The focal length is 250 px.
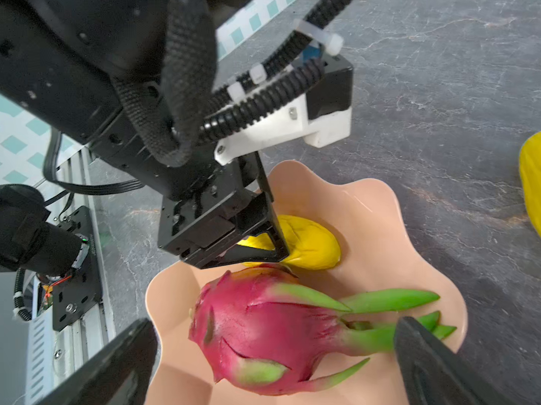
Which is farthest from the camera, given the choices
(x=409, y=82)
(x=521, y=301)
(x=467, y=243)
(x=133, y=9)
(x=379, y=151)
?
(x=409, y=82)

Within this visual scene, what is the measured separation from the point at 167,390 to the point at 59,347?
229 mm

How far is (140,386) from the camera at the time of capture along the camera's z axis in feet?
0.29

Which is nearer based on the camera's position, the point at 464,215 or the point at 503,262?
the point at 503,262

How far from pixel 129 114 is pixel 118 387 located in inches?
3.75

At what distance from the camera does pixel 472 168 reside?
26.0 centimetres

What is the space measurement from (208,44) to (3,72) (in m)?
0.10

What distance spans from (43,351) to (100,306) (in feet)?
0.28

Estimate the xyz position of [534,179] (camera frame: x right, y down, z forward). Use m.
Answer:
(0.222, -0.018, 0.208)

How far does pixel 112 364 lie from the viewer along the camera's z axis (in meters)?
0.08

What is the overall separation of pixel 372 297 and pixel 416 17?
454 millimetres

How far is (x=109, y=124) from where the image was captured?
125 mm

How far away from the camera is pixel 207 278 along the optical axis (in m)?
0.27

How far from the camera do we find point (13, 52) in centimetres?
10.2

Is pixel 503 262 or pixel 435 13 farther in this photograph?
pixel 435 13

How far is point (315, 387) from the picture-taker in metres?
0.18

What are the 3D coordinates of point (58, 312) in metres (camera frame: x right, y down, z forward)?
(-0.292, 0.142, 0.362)

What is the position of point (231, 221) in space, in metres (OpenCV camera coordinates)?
(-0.024, 0.010, 0.156)

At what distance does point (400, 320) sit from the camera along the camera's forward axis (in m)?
0.09

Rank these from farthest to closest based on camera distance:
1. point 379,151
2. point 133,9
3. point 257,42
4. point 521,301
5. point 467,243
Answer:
point 257,42, point 379,151, point 467,243, point 521,301, point 133,9

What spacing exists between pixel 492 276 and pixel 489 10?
1.243ft

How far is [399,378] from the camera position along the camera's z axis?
17.9 centimetres
